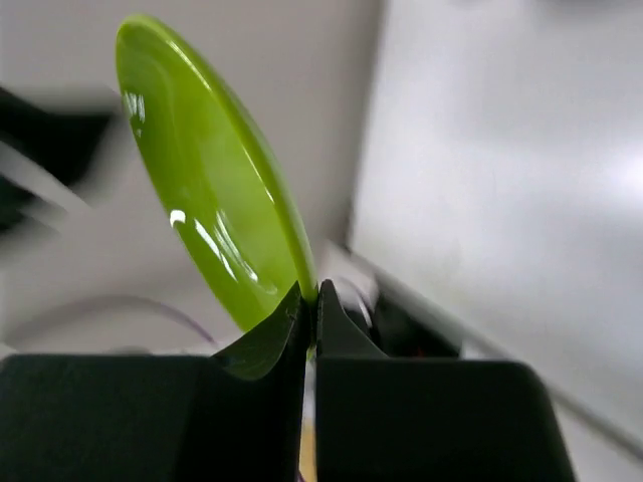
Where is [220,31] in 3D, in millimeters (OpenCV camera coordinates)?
(-170, -321, 606)

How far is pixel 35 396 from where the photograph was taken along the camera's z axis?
3.2 cm

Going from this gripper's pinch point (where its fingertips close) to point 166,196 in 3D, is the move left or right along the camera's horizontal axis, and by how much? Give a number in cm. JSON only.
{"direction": "left", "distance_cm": 9.0}

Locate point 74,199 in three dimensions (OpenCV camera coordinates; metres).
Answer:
(-0.351, -0.053, 0.536)

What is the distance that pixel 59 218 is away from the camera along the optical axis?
0.53 meters

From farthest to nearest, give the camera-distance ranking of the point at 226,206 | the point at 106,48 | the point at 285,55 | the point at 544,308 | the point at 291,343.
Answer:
1. the point at 285,55
2. the point at 106,48
3. the point at 544,308
4. the point at 226,206
5. the point at 291,343

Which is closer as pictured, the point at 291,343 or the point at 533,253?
the point at 291,343

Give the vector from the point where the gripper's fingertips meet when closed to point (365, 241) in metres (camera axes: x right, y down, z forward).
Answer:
(0.064, -0.014, 0.508)

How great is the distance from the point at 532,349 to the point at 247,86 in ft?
1.82

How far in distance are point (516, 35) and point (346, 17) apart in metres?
0.37

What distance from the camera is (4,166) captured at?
9.23 inches

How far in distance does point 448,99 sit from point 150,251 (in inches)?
18.73

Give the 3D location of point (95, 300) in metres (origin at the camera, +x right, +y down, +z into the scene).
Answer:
(-0.349, 0.093, 0.582)

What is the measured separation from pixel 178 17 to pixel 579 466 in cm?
71.8

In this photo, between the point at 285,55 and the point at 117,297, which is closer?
the point at 117,297

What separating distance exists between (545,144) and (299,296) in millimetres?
334

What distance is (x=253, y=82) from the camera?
646 mm

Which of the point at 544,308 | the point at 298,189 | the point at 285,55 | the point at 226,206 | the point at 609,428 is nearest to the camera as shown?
the point at 226,206

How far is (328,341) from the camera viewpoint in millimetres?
88

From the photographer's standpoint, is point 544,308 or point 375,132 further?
point 375,132

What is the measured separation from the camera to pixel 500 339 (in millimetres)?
400

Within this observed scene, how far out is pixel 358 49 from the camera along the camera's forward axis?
0.70 meters

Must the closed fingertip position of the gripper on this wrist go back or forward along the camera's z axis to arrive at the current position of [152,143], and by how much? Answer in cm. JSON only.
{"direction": "forward", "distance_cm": 6.5}

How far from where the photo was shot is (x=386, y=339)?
48.5 cm

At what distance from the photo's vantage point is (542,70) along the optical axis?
1.204ft

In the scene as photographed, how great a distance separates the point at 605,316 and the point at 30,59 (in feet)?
2.37

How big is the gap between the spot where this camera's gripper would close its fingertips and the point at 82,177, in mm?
185
